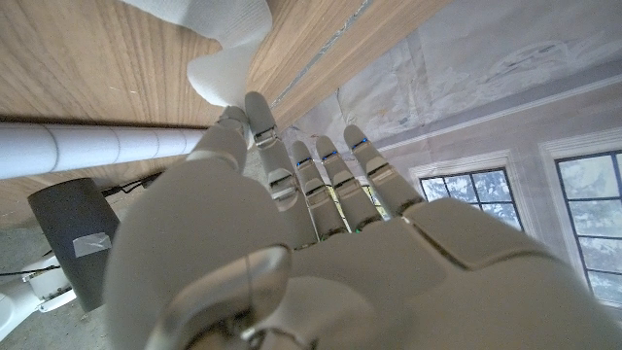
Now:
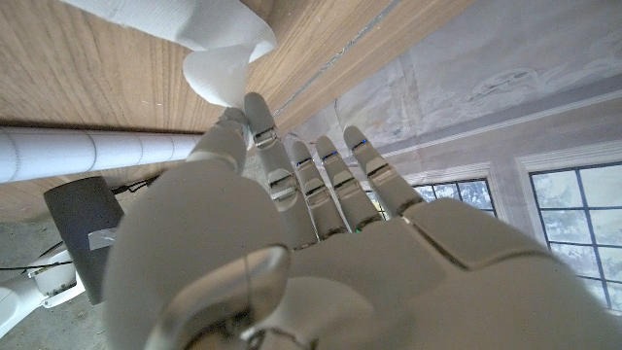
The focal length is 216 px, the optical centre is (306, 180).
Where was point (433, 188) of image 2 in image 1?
[445, 180]
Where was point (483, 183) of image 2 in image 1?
[501, 173]
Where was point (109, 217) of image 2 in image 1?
[99, 220]
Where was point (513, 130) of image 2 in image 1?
[537, 113]
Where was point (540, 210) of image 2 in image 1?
[568, 201]
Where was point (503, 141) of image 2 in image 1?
[525, 125]
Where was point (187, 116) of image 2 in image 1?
[171, 106]
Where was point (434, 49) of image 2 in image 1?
[446, 26]
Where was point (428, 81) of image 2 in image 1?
[438, 62]
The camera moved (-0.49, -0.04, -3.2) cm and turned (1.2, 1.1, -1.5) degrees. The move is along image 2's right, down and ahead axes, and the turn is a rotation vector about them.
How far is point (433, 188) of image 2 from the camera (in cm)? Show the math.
Match in image 1: (445, 180)
Lens distortion: small
With the camera's turn undone = (445, 180) rotated by (-1.2, -1.1, 1.5) degrees = (439, 188)
Shift in x = 439 - 433 = 6 px, too small to triangulate
Estimated depth ~ 53.8 cm
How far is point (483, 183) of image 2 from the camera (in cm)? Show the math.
Match in image 1: (501, 173)
Lens distortion: small
With the camera's turn undone = (501, 173) rotated by (-1.2, -1.1, 1.5) degrees = (494, 183)
Shift in x = 494 - 483 = 11 px
Pixels from centre = 494 - 306 = 188 px
Depth = (focal length * move right - pixels from centre * move ahead) / shift = (216 * (-0.49) - 188 * (-3.2)) / 11 = (-105.84 - (-601.6)) / 11 = 495.76 / 11 = 45.1 cm
